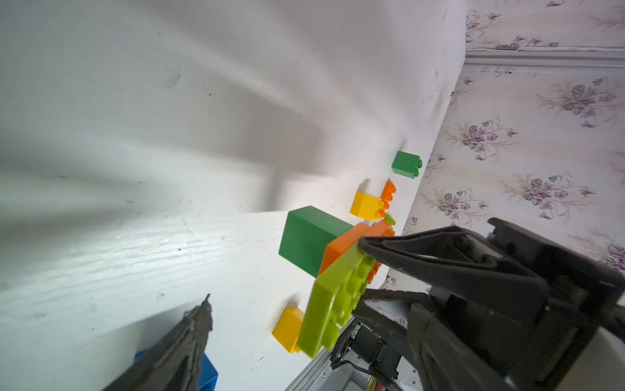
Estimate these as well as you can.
The photo places the surface at (131, 377) at a depth of 0.060 meters.
In this photo, of the surface at (64, 167) and the surface at (159, 138), the one closer to the camera is the surface at (64, 167).
distance from the surface at (131, 377) to the surface at (530, 341) is roughly 0.167 meters
